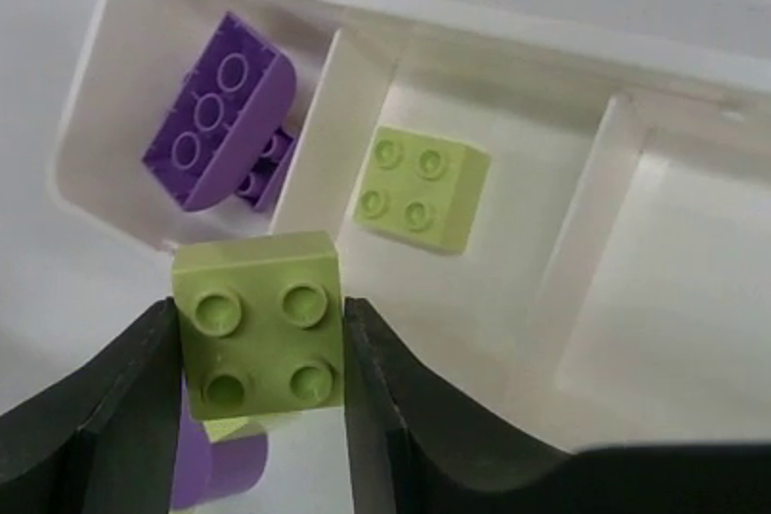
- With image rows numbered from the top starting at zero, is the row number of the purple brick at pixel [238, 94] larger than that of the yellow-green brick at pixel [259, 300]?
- no
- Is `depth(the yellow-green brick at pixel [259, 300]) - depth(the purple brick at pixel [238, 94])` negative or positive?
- negative
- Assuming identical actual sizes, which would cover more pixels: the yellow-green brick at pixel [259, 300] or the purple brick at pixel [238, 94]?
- the yellow-green brick
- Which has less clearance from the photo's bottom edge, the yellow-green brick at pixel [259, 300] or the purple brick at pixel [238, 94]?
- the yellow-green brick
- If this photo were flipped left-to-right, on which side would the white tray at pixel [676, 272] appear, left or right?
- left
